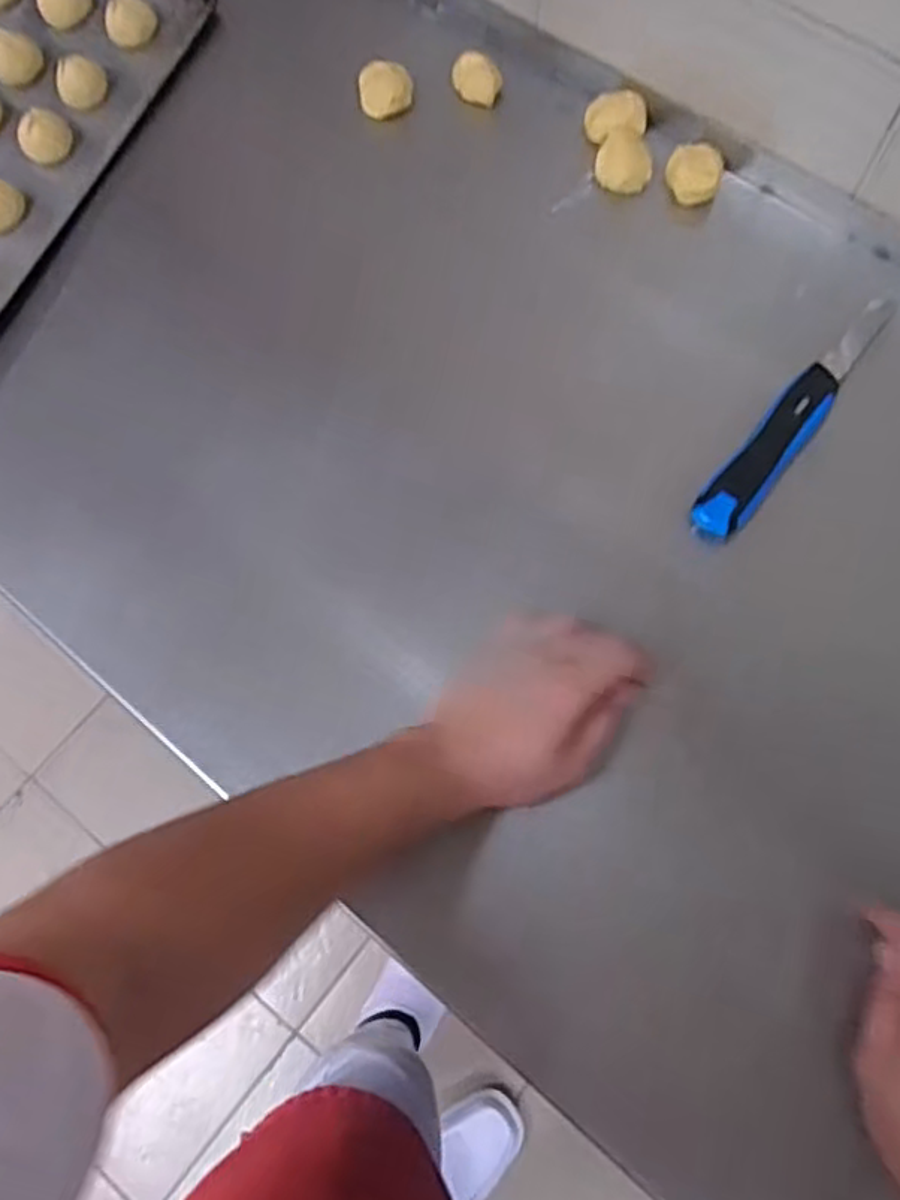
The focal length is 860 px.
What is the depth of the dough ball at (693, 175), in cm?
67.5
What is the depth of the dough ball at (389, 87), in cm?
72.1
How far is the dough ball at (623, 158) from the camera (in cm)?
68.2
